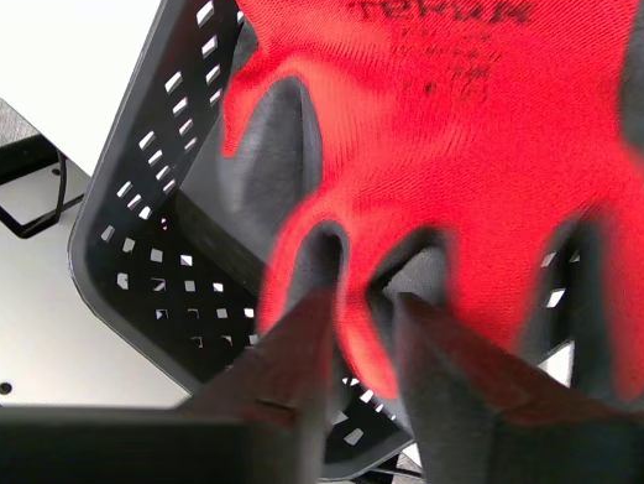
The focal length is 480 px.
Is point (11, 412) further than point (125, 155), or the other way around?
point (125, 155)

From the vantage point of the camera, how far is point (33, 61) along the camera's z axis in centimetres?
21.4

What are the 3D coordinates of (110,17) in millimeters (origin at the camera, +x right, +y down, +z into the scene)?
(-87, -92, 191)

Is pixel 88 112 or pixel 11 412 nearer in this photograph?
pixel 11 412

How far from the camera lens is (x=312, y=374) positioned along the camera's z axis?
0.069 m

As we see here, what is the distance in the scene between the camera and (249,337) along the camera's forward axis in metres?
0.242

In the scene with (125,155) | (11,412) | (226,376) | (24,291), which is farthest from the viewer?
(24,291)

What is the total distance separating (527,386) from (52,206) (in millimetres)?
506

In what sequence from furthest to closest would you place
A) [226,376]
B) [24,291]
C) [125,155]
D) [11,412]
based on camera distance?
[24,291]
[125,155]
[226,376]
[11,412]

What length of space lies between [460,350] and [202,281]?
0.612 ft

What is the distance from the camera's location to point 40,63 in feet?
0.700

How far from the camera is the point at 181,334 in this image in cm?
22.0

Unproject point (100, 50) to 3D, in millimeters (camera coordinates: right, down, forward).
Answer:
(-94, -82, 199)

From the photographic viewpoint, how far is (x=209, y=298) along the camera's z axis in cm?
24.1

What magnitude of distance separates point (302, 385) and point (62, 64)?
0.688ft

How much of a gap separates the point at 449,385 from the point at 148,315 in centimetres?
17.1

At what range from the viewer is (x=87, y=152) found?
0.229m

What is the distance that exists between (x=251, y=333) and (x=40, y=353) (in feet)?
0.817

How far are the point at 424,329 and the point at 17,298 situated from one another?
42.8 centimetres

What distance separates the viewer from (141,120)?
15.5 centimetres

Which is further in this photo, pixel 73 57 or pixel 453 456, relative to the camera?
pixel 73 57

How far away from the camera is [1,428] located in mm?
34

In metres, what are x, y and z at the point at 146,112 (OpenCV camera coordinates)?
(-0.057, -0.042, 0.154)
